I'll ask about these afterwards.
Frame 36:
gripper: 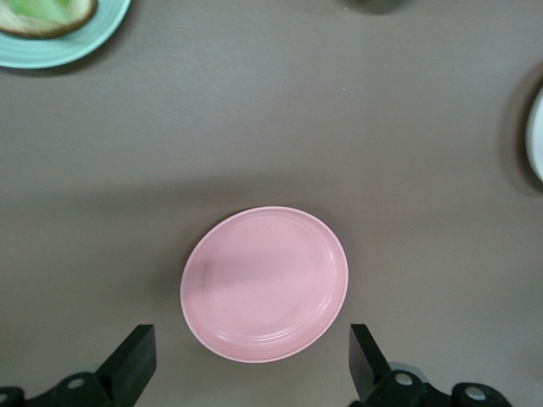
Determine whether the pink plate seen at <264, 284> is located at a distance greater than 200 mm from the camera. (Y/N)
Y
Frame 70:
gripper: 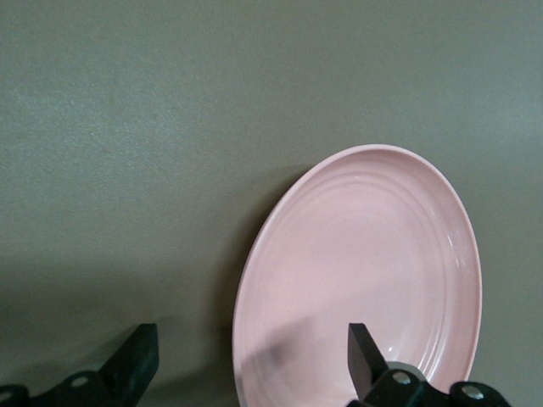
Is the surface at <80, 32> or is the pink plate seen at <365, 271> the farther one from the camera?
pink plate seen at <365, 271>
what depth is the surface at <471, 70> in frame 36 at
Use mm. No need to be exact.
402
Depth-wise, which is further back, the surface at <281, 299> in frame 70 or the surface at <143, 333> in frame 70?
surface at <281, 299> in frame 70
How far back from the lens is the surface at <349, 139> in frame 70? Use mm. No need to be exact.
212
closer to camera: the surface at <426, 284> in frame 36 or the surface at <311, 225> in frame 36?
surface at <311, 225> in frame 36
